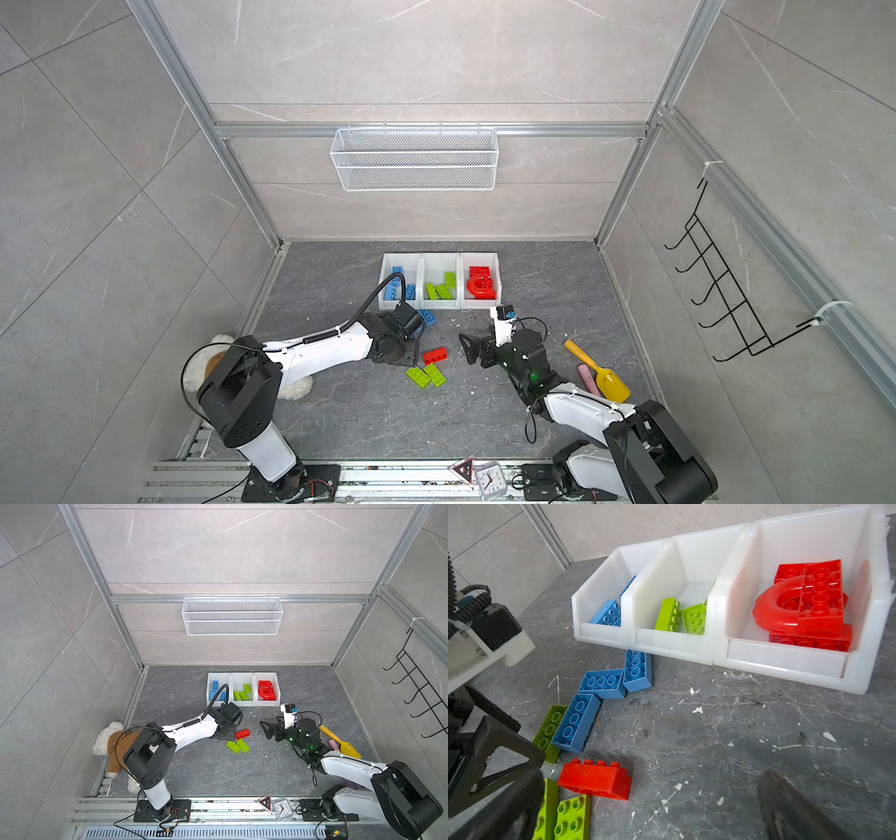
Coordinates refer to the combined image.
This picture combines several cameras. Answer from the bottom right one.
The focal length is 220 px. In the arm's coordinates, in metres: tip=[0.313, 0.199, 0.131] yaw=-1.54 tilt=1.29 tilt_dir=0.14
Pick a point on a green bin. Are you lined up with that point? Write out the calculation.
Green bin: pixel (690, 559)
Where the gripper would land if it went straight down: (703, 832)
Offset right in the image ≈ 0.048 m, ignoring height (the point only appears left of the landing spot because of the viewpoint)
Offset up in the image ≈ 0.321 m
Image right, in the arm's axes = (cos(yaw), sin(yaw)) = (cos(-1.54), sin(-1.54)) = (0.031, -1.000)
Image up, in the arm's axes = (-sin(yaw), cos(yaw)) = (1.000, 0.031)
Move = offset right · image right + offset up · image up = 0.048 · (0.031, -1.000) + 0.321 · (1.000, 0.031) = (0.322, -0.038) m
Target = tip + move = (0.313, 0.199) + (0.322, -0.038) = (0.635, 0.161) m
Distance to move = √(0.322² + (-0.038)²) = 0.324 m
Lined up (within 0.02 m)? 0.324 ≥ 0.02, so no
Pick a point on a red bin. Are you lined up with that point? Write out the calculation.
Red bin: pixel (803, 538)
Where the gripper would land if it went straight down: (703, 832)
Offset right in the image ≈ 0.175 m
Offset up in the image ≈ 0.241 m
Image right, in the arm's axes = (cos(yaw), sin(yaw)) = (cos(-1.54), sin(-1.54)) = (0.031, -1.000)
Image up, in the arm's axes = (-sin(yaw), cos(yaw)) = (1.000, 0.031)
Move = offset right · image right + offset up · image up = 0.175 · (0.031, -1.000) + 0.241 · (1.000, 0.031) = (0.246, -0.168) m
Target = tip + move = (0.313, 0.199) + (0.246, -0.168) = (0.559, 0.031) m
Distance to move = √(0.246² + (-0.168)²) = 0.298 m
Lined up (within 0.02 m)? 0.298 ≥ 0.02, so no
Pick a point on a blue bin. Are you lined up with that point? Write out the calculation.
Blue bin: pixel (602, 593)
Where the gripper would land if it went straight down: (703, 832)
Offset right in the image ≈ -0.114 m
Offset up in the image ≈ 0.321 m
Image right, in the arm's axes = (cos(yaw), sin(yaw)) = (cos(-1.54), sin(-1.54)) = (0.031, -1.000)
Image up, in the arm's axes = (-sin(yaw), cos(yaw)) = (1.000, 0.031)
Move = offset right · image right + offset up · image up = -0.114 · (0.031, -1.000) + 0.321 · (1.000, 0.031) = (0.317, 0.124) m
Target = tip + move = (0.313, 0.199) + (0.317, 0.124) = (0.630, 0.323) m
Distance to move = √(0.317² + 0.124²) = 0.340 m
Lined up (within 0.02 m)? 0.340 ≥ 0.02, so no
